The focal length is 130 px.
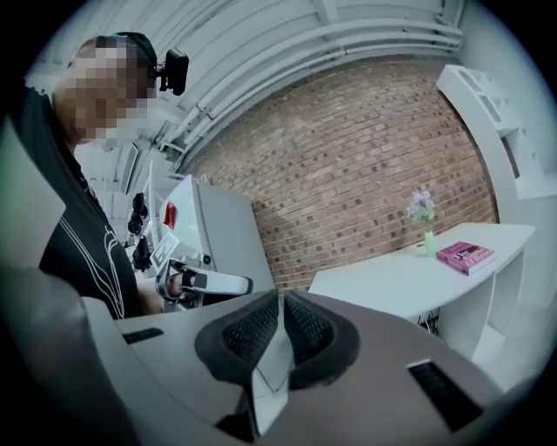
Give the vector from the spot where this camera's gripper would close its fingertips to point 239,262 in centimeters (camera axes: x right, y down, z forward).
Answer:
(-25.8, 21.2, 70.6)

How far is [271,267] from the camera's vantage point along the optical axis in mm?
1178

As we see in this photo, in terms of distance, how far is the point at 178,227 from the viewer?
685mm

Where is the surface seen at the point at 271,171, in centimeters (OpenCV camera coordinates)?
(-8.8, -46.8, 116.7)

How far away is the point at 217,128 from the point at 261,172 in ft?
3.524

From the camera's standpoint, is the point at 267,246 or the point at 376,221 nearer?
the point at 376,221

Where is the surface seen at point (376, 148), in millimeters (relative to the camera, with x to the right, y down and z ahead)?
(748, -573, 815)

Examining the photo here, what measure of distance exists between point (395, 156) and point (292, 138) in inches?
34.44

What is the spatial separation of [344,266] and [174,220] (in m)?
1.227

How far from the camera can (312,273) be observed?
3.377 ft

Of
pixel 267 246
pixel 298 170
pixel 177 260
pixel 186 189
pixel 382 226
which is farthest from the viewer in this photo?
pixel 267 246

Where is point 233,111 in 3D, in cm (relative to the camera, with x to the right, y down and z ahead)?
(-59.2, -138.6, 132.1)

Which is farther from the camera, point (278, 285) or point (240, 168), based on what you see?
point (240, 168)

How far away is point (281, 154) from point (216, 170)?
874 mm

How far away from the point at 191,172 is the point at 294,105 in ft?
5.575

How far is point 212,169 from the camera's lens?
1499 millimetres

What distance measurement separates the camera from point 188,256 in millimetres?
201

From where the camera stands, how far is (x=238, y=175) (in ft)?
4.321

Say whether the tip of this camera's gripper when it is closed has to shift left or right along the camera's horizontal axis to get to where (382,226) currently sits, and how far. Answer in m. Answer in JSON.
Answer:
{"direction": "right", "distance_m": 0.751}

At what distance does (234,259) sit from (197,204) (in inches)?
15.42

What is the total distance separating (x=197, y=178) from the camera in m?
1.631

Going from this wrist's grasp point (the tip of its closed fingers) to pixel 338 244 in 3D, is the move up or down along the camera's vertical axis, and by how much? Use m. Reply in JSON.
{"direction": "down", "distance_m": 0.119}

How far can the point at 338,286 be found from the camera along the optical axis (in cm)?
65.9

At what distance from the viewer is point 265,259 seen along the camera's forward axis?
1.090 metres

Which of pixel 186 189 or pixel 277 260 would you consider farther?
pixel 277 260

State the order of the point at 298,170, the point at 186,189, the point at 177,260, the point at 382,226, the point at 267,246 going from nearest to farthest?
1. the point at 177,260
2. the point at 186,189
3. the point at 382,226
4. the point at 298,170
5. the point at 267,246

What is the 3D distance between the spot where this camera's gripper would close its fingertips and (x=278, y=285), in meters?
1.175
